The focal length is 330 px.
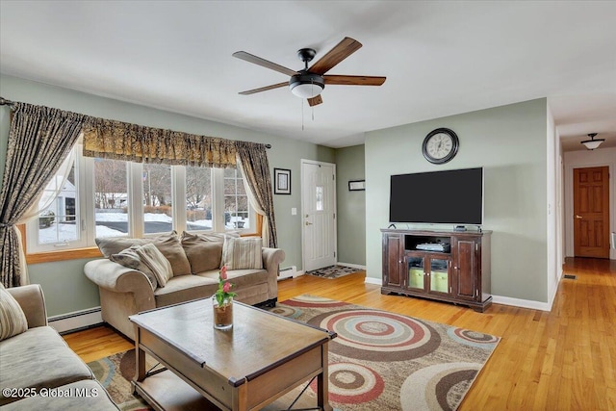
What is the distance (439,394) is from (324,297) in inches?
91.1

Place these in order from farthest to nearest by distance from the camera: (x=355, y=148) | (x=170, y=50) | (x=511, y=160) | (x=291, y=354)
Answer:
(x=355, y=148) > (x=511, y=160) > (x=170, y=50) > (x=291, y=354)

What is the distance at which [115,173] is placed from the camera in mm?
3738

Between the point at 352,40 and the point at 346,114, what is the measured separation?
2.41 meters

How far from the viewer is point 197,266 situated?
3.86 metres

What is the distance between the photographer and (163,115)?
160 inches

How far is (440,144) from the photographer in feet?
15.0

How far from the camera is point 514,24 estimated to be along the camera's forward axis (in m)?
2.21

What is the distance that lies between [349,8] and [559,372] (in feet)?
9.60

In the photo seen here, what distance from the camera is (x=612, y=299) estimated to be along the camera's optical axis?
13.6 feet

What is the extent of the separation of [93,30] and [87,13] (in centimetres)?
20

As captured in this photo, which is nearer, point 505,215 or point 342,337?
point 342,337

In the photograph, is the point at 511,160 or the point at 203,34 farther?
the point at 511,160

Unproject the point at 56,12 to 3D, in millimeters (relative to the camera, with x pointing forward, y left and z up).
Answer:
(2031, 1540, 1184)

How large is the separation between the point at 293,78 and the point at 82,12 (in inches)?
53.7

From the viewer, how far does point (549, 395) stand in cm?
215

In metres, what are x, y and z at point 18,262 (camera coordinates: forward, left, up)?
(2.95, 2.57, -0.50)

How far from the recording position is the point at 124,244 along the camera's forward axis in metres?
3.45

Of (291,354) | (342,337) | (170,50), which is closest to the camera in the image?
(291,354)

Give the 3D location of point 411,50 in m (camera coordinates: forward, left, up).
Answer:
(2.58, -0.81, 1.21)

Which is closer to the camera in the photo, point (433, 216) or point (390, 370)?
point (390, 370)

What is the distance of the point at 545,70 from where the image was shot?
2.97 meters

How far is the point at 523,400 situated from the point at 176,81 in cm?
370
